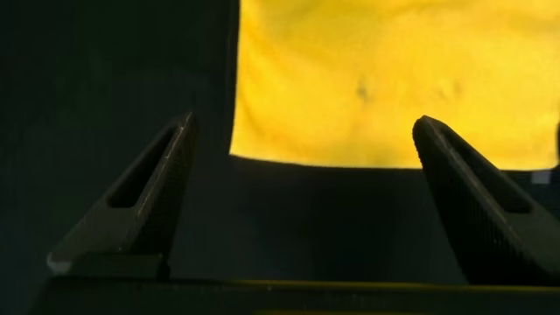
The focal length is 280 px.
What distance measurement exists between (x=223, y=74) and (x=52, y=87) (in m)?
0.131

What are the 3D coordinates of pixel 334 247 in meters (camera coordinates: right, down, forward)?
(0.054, 0.082, 0.254)

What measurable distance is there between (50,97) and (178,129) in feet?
0.570

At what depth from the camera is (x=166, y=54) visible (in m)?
0.221

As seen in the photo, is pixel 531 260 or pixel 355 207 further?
pixel 355 207

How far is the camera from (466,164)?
0.098 m

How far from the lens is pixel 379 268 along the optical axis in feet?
0.851

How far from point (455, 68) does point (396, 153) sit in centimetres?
8.4

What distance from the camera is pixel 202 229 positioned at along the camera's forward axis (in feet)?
0.784

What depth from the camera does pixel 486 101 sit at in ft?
0.775

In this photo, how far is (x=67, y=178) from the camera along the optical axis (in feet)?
0.720

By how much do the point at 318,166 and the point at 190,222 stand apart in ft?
0.386

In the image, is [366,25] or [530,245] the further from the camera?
[366,25]

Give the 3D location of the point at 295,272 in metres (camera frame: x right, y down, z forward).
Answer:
(0.018, 0.104, 0.252)

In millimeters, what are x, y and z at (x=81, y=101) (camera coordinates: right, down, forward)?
(-150, -43, 217)

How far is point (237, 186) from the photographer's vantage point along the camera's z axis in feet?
0.782

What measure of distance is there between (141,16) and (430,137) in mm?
220

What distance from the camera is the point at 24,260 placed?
21.9 centimetres

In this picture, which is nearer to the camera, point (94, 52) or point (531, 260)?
point (531, 260)

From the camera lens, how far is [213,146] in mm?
232

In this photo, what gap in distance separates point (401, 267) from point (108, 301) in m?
0.269
